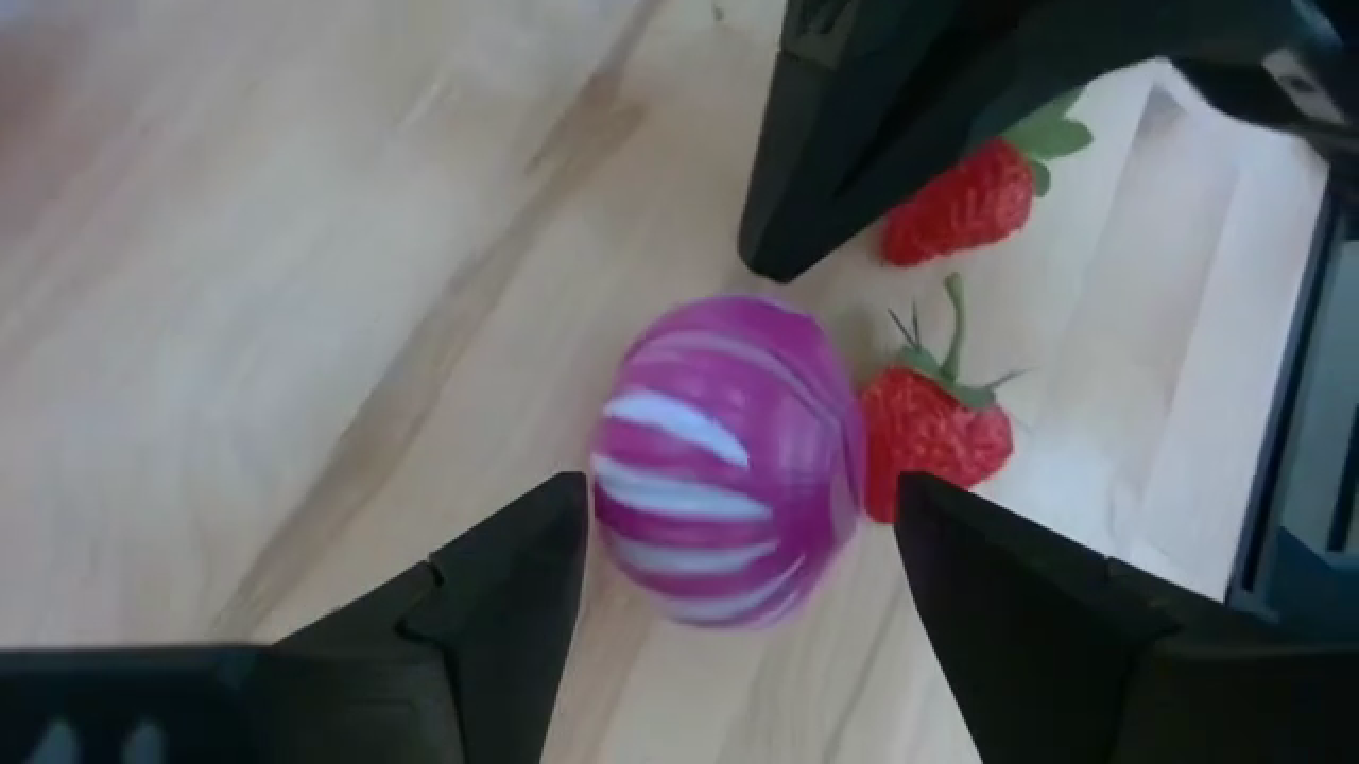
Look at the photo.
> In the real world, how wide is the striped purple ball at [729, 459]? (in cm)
~4.3cm
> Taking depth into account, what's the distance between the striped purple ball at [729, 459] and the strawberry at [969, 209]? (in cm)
~9.3cm
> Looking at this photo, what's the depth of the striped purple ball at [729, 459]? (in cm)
~9.7cm
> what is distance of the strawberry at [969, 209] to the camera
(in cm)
~15.1cm
